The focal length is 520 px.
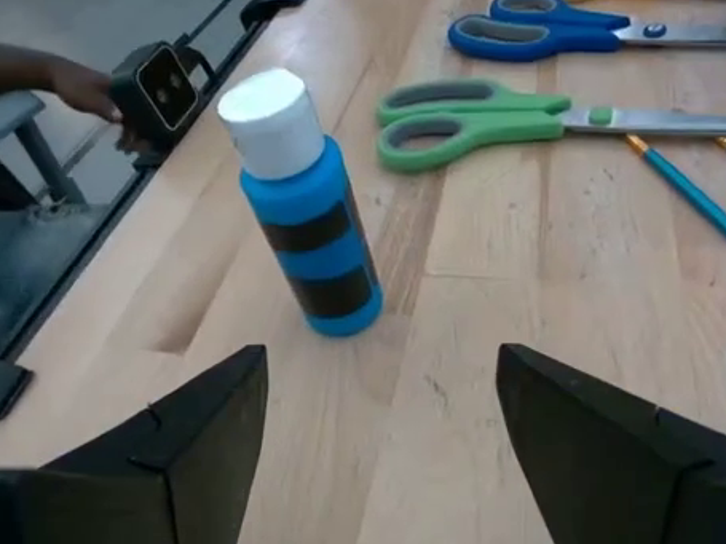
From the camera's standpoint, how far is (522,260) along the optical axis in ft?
0.719

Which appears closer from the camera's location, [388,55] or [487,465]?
[487,465]

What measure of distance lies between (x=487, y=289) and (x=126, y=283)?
180 mm

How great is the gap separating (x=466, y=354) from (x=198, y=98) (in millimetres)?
272

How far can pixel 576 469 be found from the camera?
8.0 centimetres

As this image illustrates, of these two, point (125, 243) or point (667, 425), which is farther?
point (125, 243)

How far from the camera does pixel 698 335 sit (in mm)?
182

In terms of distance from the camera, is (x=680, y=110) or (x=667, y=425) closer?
(x=667, y=425)

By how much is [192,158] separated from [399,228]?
16.1cm

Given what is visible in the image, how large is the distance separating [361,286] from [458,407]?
0.055 m

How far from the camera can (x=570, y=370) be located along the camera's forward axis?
9.3 cm

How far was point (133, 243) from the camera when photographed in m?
0.284

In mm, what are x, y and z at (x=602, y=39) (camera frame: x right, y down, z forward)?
(136, -133, 304)

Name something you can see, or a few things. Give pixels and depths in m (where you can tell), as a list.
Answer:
- wooden tabletop (489,402)
- white cap (276,130): 0.145 m

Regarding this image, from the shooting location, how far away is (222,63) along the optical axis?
40.6 cm

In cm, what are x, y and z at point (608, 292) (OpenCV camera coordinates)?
(9.2, 0.8, 20.0)

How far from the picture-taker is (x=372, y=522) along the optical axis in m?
0.161

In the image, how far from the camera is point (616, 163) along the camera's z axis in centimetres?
24.6
